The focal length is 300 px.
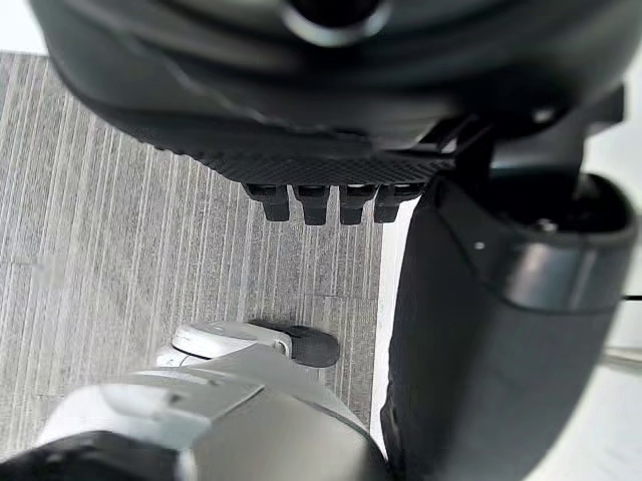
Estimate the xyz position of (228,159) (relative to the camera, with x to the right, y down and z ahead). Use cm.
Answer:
(-2.5, -2.3, 7.2)

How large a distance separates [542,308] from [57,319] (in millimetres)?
712

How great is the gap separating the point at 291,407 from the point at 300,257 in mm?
508

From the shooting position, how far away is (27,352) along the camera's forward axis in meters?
0.512

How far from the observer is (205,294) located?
0.558m

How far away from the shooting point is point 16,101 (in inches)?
21.29

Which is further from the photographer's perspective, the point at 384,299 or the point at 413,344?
the point at 384,299

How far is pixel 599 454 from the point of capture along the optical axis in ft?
0.533

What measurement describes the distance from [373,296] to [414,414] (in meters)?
0.538

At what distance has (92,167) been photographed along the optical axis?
0.551 metres

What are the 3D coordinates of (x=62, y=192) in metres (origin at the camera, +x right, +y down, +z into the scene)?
(-0.492, -0.113, 0.541)

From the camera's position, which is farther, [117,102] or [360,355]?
[360,355]

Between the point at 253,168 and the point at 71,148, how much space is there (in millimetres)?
684

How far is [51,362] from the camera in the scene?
0.517 metres

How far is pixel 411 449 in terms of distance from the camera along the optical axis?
74 millimetres

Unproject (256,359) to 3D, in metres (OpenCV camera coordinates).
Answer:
(-0.036, 0.048, 0.139)

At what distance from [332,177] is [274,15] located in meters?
0.042

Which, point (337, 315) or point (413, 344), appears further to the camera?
point (337, 315)

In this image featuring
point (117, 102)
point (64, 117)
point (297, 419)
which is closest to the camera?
point (117, 102)

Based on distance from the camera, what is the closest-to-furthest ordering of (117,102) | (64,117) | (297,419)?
(117,102) < (297,419) < (64,117)

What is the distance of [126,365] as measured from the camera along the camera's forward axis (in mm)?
534

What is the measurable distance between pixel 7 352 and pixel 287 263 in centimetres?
50.3

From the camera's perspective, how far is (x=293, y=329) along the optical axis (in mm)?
571
